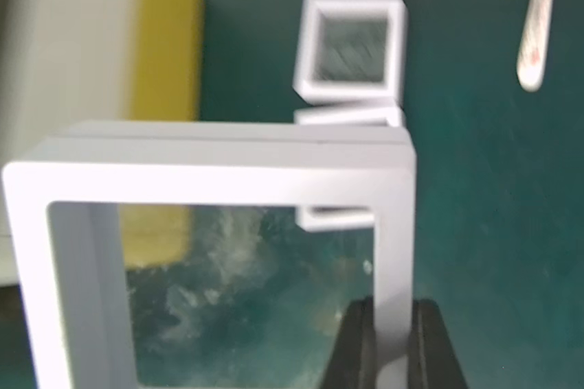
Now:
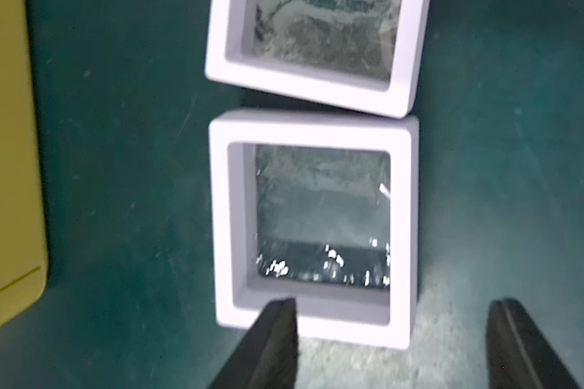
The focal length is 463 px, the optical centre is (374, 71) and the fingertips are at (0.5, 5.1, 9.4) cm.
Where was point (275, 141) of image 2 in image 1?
[328, 120]
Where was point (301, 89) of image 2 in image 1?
[344, 90]
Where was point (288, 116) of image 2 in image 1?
[336, 107]
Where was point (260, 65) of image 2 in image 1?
[324, 85]
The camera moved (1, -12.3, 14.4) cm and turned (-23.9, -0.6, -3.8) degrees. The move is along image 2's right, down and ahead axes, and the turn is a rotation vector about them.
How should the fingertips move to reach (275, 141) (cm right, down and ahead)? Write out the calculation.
Same point in image 1: (328, 120)
Lens distortion: small
Corrected for the turn = (328, 120) rotated by (23.9, 0.6, 3.8) degrees = (334, -81)
Parallax in y = -81 - 141 = -222 px
Pixels from centre = -81 - 71 = -152 px
Depth = (focal length × move down - pixels from centre × move ahead) / parallax = (463 × (-12.3) - (-152) × 14.4) / (-222) = (-5694.9 - (-2188.8)) / (-222) = -3506.1 / (-222) = 15.8 cm
Right of the camera ≈ -3.4 cm
Down from the camera ≈ 2.2 cm
Offset = (right, down, depth) - fingertips = (-3.4, 2.2, 15.8) - (0.5, 5.1, 9.4) = (-3.9, -2.9, 6.4) cm
Between the fingers? no
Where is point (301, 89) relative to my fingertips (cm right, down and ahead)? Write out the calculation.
Same point in image 1: (344, 90)
Lens distortion: small
Corrected for the turn = (344, 90) rotated by (23.9, 0.6, 3.8) degrees = (352, -114)
Parallax in y = -114 - 89 = -203 px
Pixels from centre = -114 - 71 = -185 px
Depth = (focal length × move down - pixels from centre × move ahead) / parallax = (463 × (-12.3) - (-185) × 14.4) / (-203) = (-5694.9 - (-2664)) / (-203) = -3030.9 / (-203) = 14.9 cm
Right of the camera = (x - centre x) × depth / focal length = (301 - 374) × 14.9 / 463 = -2.3 cm
Down from the camera = (y - centre y) × depth / focal length = (89 - 71) × 14.9 / 463 = 0.6 cm
Offset = (right, down, depth) - fingertips = (-2.3, 0.6, 14.9) - (0.5, 5.1, 9.4) = (-2.8, -4.5, 5.5) cm
Between the fingers? no
